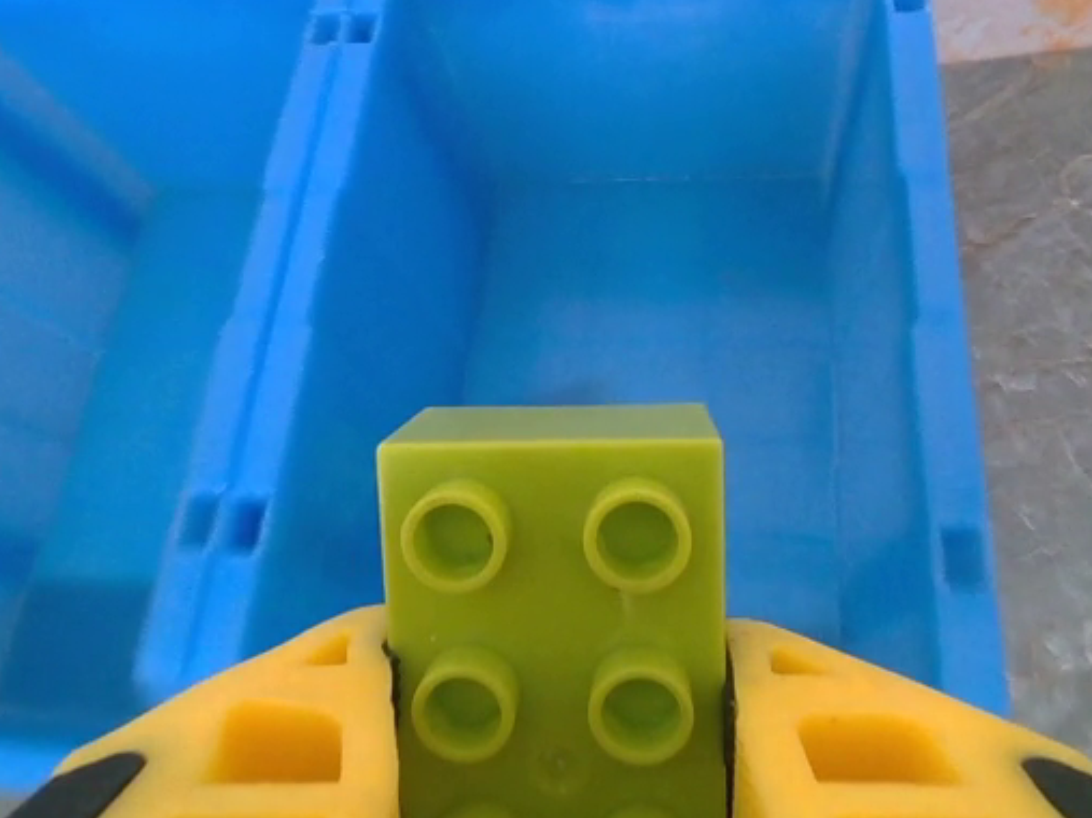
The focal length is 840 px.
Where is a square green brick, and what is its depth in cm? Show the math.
Pixel: (554, 534)
Endpoints: (390, 640), (722, 636)
Apparent size = sqrt((722 - 390)^2 + (640 - 636)^2) = 332 px
Actual size ≈ 3.1 cm
Depth = focal length * actual size / apparent size = 840 * 3.1 / 332 = 7.8 cm
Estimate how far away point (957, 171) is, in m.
0.31
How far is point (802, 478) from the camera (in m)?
0.27
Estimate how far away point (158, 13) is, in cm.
26.3
